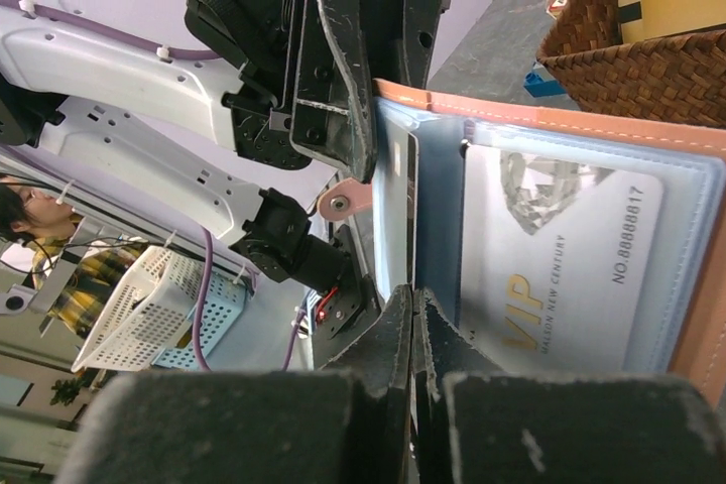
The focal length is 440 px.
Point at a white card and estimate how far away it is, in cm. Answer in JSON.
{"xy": [558, 216], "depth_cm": 11.0}
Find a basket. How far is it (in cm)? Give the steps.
Position in the image: (142, 325)
Edge pixels: (116, 370), (182, 256)
Size in the image = sqrt((182 - 116)^2 + (370 - 256)^2) = 132 px
True size: about 25.8 cm
Distance = focal length * true size / size in the image = 440 * 25.8 / 132 = 86.0 cm
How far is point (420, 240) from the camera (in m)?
0.145
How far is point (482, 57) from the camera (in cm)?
59.9
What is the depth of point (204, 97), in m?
0.324
